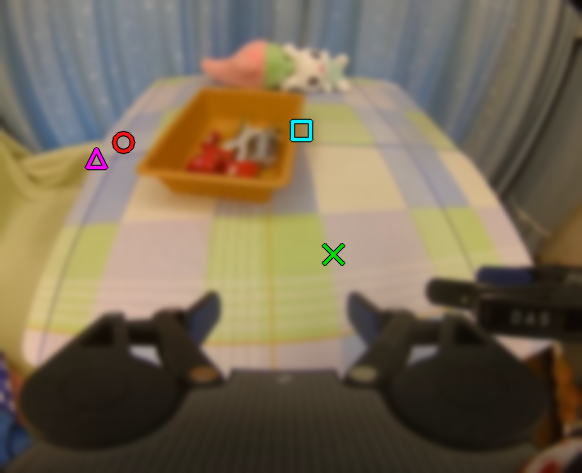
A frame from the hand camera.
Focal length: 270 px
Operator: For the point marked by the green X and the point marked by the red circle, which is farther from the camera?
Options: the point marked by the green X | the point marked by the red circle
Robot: the point marked by the red circle
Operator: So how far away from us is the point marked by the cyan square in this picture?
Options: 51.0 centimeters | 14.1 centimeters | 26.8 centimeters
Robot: 51.0 centimeters
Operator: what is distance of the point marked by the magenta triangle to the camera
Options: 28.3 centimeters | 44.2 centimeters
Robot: 44.2 centimeters
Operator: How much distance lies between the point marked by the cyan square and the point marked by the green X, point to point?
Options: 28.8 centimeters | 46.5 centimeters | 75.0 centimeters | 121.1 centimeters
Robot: 28.8 centimeters
